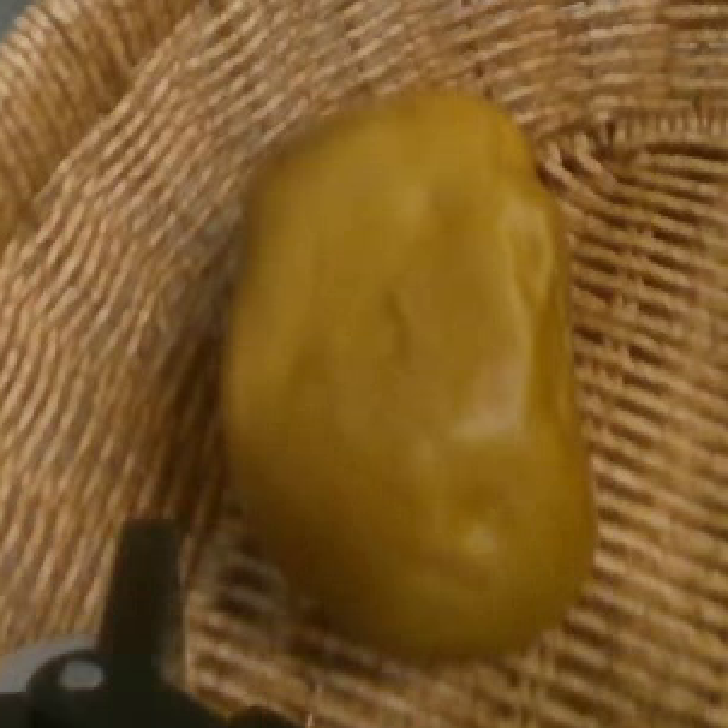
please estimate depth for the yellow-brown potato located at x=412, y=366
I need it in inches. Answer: approx. 8.4 inches
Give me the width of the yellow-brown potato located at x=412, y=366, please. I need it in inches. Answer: approx. 2.1 inches
